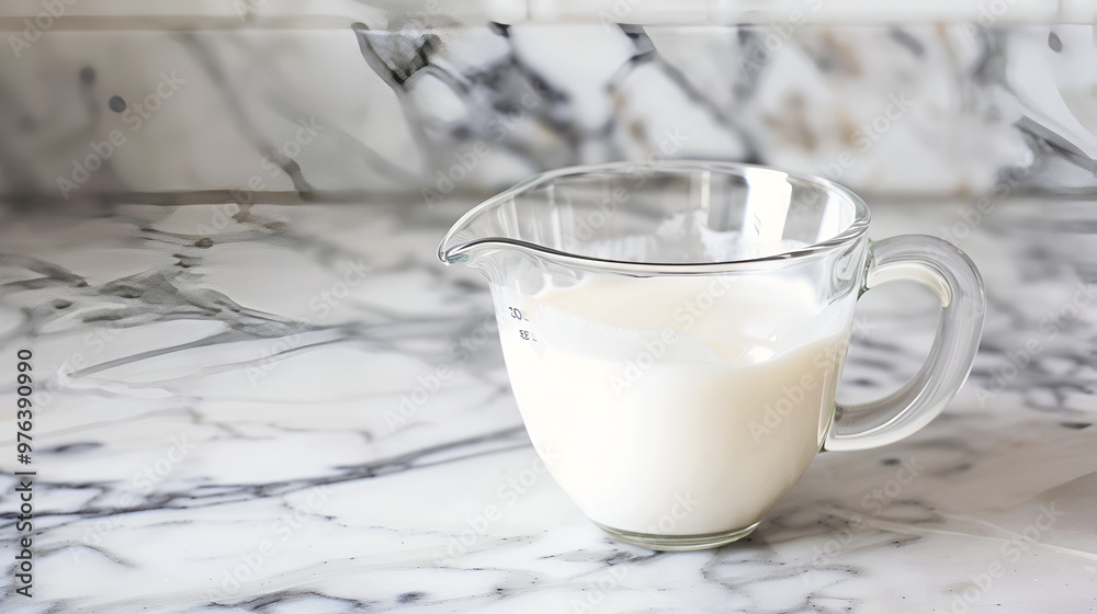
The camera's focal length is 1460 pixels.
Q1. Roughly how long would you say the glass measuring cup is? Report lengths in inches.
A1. 6.2 inches

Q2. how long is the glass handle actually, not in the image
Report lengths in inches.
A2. 2.5 inches

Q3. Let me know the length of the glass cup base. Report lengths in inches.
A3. 2.0 inches

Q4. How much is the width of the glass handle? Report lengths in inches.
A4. 1.6 inches

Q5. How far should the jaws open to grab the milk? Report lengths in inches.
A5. 3.6 inches

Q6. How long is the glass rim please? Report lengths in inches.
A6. 4.7 inches

